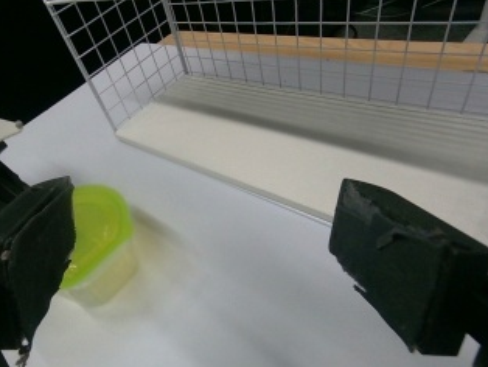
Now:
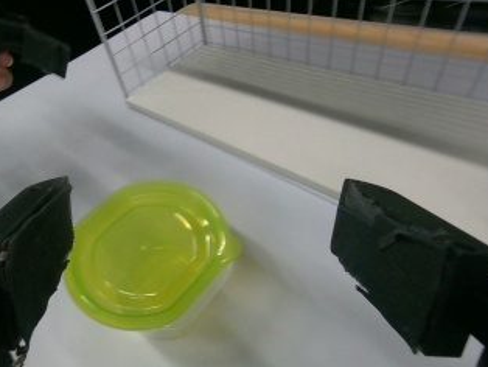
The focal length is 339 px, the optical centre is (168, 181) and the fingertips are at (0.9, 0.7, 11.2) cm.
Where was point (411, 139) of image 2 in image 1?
[378, 153]
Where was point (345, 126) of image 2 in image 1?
[317, 144]
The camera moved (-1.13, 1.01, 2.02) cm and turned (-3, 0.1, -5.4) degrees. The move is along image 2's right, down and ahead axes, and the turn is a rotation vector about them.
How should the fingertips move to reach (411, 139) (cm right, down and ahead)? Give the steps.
Same point in image 1: (378, 153)
Lens distortion: small
With the camera's turn undone = (378, 153) rotated by (3, -0.1, 5.4) degrees = (381, 155)
Shift in x = 381 − 411 = -30 px
Pixels from centre = 381 − 168 = 213 px
Depth = (focal length × move right − pixels from centre × move ahead) / shift = (339 × (-1.13) − 213 × 2.02) / (-30) = (-383.07 − 430.26) / (-30) = -813.33 / (-30) = 27.1 cm
Right of the camera ≈ 19.6 cm
Down from the camera ≈ -3.4 cm
From the fingertips = (right, down, depth) − fingertips = (19.6, -3.4, 27.1) − (0.9, 0.7, 11.2) = (18.7, -4.1, 15.9) cm
Between the fingers? no
